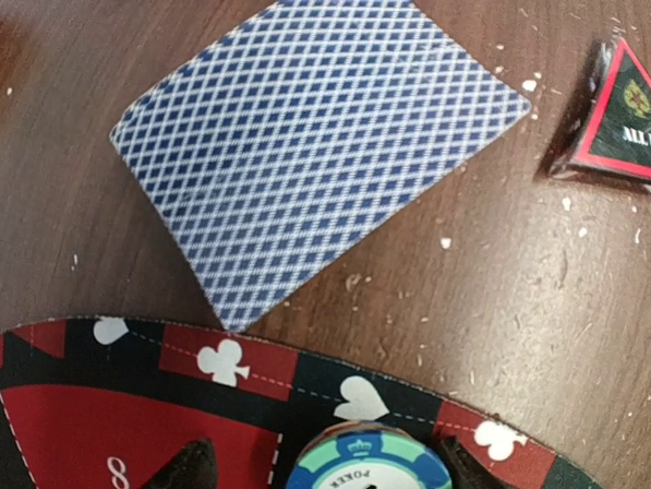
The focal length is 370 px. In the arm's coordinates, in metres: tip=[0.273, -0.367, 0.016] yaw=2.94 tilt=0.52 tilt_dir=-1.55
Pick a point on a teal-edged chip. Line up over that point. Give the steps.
Teal-edged chip: pixel (362, 477)
Going straight down, the gripper lands at: (325, 460)
Error right in the image ≈ 0.011 m
Error up in the image ≈ 0.005 m, after correcting for the viewing angle (in raw pixels, the point is below the landing spot)
Image right, in the arm's axes = (cos(yaw), sin(yaw)) = (cos(2.94), sin(2.94)) = (-0.980, 0.200)
Image up, in the arm's axes = (-sin(yaw), cos(yaw)) = (-0.200, -0.980)
Move = error right × image right + error up × image up = 0.011 × (-0.980, 0.200) + 0.005 × (-0.200, -0.980) = (-0.012, -0.003) m
Goal = tip + move = (0.273, -0.367) + (-0.012, -0.003) = (0.261, -0.370) m
Length of the move = √((-0.012)² + (-0.003)²) = 0.012 m
Lined up before the move (within 0.02 m)? 0.012 < 0.02, so yes
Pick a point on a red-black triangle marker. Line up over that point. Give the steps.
Red-black triangle marker: pixel (617, 141)
Going straight down, the gripper lands at: (325, 460)
Error right in the image ≈ 0.091 m
Error up in the image ≈ 0.090 m
Image right, in the arm's axes = (cos(yaw), sin(yaw)) = (cos(2.94), sin(2.94)) = (-0.980, 0.200)
Image up, in the arm's axes = (-sin(yaw), cos(yaw)) = (-0.200, -0.980)
Move = error right × image right + error up × image up = 0.091 × (-0.980, 0.200) + 0.090 × (-0.200, -0.980) = (-0.107, -0.070) m
Goal = tip + move = (0.273, -0.367) + (-0.107, -0.070) = (0.166, -0.437) m
Length of the move = √((-0.107)² + (-0.070)²) = 0.128 m
Lined up before the move (within 0.02 m)? 0.128 ≥ 0.02, so no
